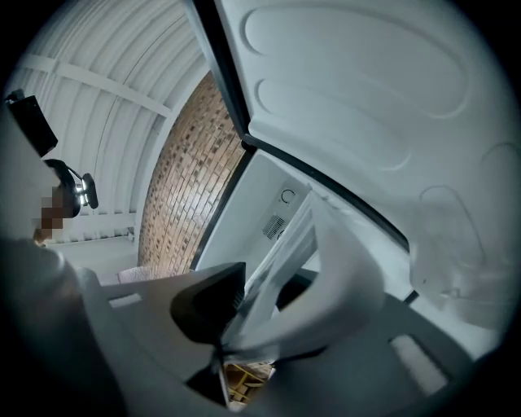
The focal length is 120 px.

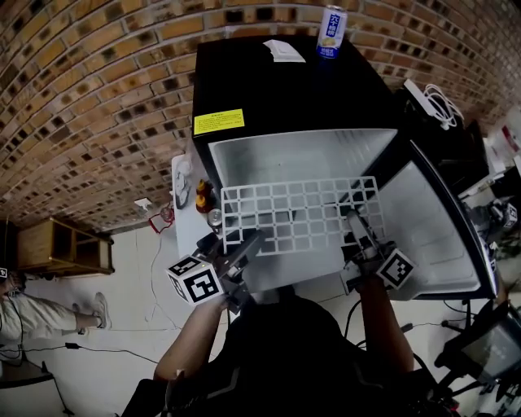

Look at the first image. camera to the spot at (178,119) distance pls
34.7 in
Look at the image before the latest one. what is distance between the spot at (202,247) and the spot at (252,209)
6.7 in
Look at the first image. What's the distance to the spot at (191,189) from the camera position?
30.9 in
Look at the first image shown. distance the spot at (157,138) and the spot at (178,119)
16.2 in
